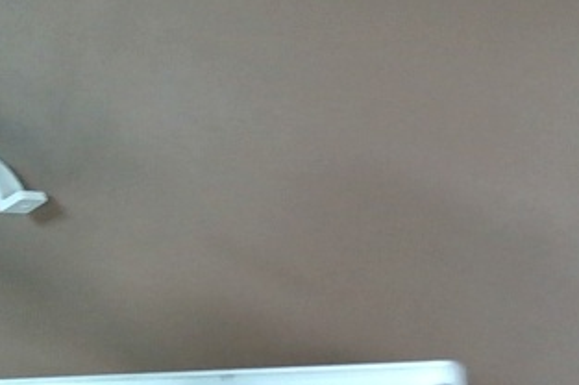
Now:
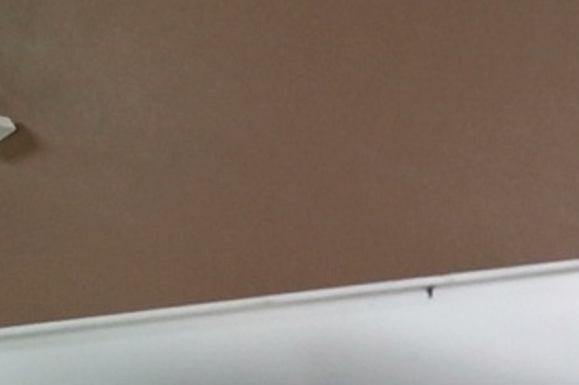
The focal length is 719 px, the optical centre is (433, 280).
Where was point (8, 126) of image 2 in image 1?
[40, 199]
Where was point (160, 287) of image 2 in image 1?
[143, 327]
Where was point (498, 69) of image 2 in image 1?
[400, 175]
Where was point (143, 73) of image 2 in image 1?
[140, 163]
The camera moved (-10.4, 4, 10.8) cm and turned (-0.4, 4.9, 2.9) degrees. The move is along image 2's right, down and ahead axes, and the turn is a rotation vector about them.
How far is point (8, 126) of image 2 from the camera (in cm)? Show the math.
In image 1: (40, 199)
Lens distortion: small
With the camera's turn undone = (40, 199) rotated by (0.4, -4.9, -2.9) degrees = (-48, 212)
Parallax in y = 212 - 126 = 86 px
Pixels from centre = 212 - 280 = -68 px
Depth = (focal length * move down - pixels from centre * move ahead) / parallax = (719 * 4 - (-68) * 10.8) / 86 = (2876 - (-734.4)) / 86 = 3610.4 / 86 = 42.0 cm
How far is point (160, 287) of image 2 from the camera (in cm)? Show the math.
In image 1: (143, 327)
Lens distortion: small
With the camera's turn undone = (143, 327) rotated by (0.4, -4.9, -2.9) degrees = (72, 340)
Parallax in x = 72 - 160 = -88 px
Pixels from centre = 72 - 433 = -361 px
Depth = (focal length * move right - pixels from centre * move ahead) / parallax = (719 * (-10.4) - (-361) * 10.8) / (-88) = (-7477.6 - (-3898.8)) / (-88) = -3578.8 / (-88) = 40.7 cm
